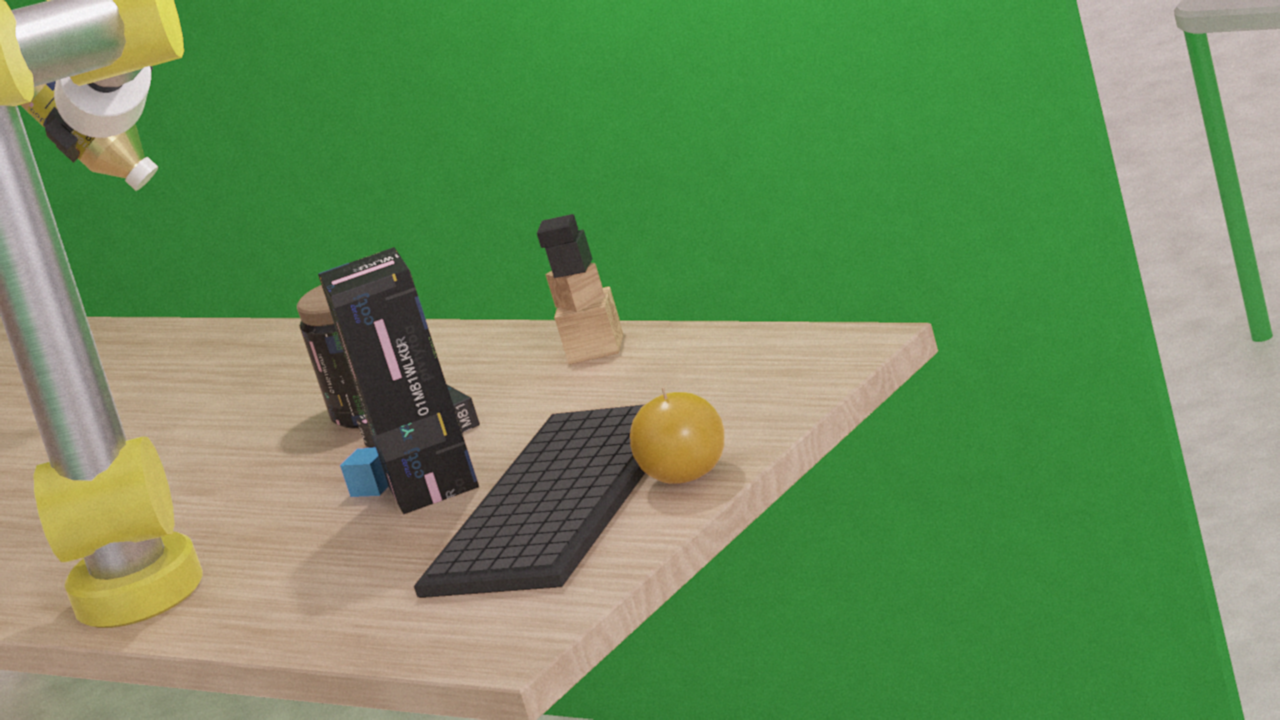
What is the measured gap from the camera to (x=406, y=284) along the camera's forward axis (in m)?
2.751

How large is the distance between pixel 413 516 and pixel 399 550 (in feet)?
0.206

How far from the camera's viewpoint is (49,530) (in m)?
2.735

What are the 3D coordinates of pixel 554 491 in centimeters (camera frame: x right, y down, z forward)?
(-7.0, 10.8, 272.8)

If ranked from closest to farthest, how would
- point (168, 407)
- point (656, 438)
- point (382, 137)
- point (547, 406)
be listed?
point (656, 438), point (547, 406), point (168, 407), point (382, 137)

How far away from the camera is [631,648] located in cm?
376.8

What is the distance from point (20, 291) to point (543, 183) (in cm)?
92.0

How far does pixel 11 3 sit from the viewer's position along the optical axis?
3.859 m

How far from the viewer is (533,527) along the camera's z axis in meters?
2.674

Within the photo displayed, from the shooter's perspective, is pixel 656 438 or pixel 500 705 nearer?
pixel 500 705

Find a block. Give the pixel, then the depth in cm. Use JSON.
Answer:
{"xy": [557, 231], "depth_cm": 298.3}

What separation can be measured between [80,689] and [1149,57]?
7.014 feet

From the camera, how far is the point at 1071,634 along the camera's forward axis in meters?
3.387

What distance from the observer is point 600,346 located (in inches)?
118.73

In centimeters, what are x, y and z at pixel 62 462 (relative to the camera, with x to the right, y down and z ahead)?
(-47.4, 8.4, 273.6)

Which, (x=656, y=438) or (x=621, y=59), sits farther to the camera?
(x=621, y=59)

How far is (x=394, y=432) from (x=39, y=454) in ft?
1.787

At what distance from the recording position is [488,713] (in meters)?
2.484
